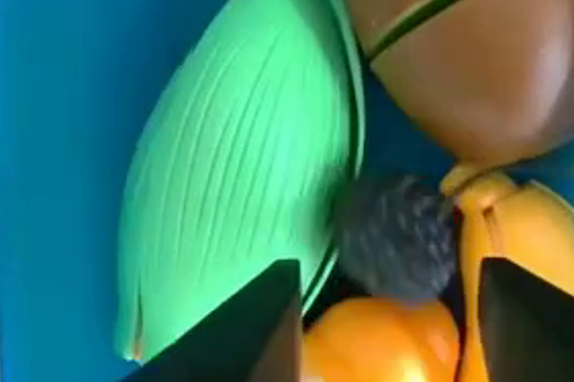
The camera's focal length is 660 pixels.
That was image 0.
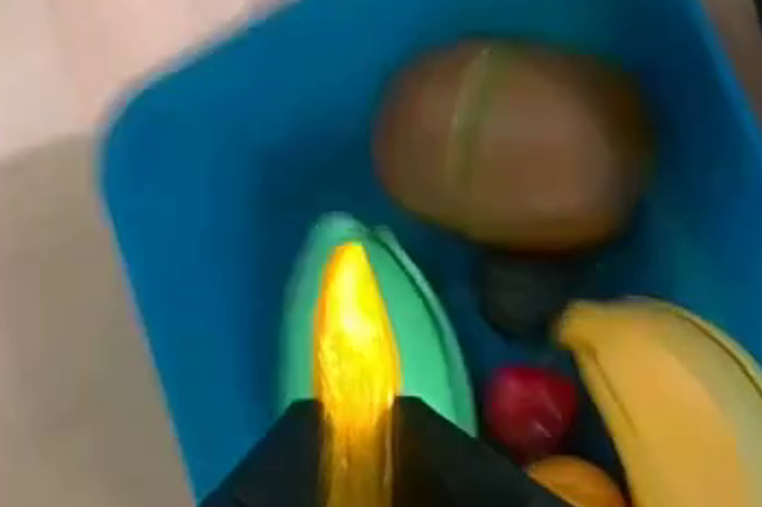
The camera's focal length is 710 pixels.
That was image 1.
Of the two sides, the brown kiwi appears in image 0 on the right.
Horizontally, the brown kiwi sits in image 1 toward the right.
